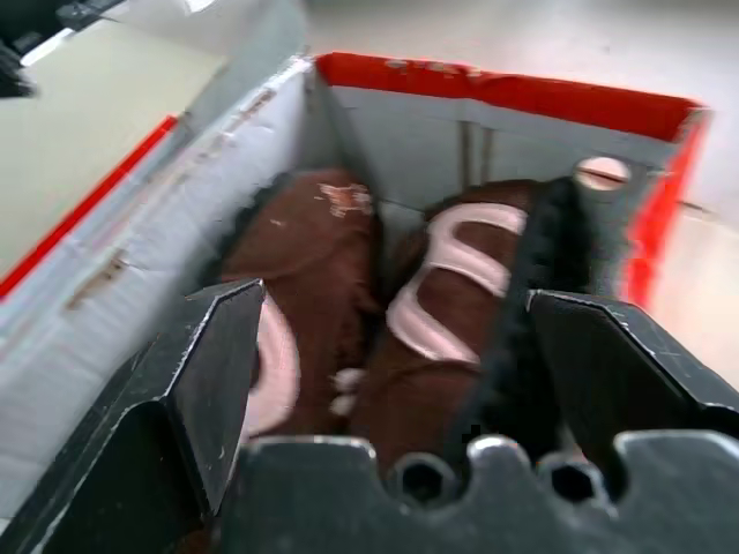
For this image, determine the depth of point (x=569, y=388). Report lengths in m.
0.086 meters
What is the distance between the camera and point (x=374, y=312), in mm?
168 millimeters
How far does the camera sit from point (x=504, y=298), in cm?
12.9 centimeters
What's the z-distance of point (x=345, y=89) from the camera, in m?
0.196 meters
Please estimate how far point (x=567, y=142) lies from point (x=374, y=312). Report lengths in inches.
3.5 inches
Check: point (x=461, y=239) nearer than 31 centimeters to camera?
Yes
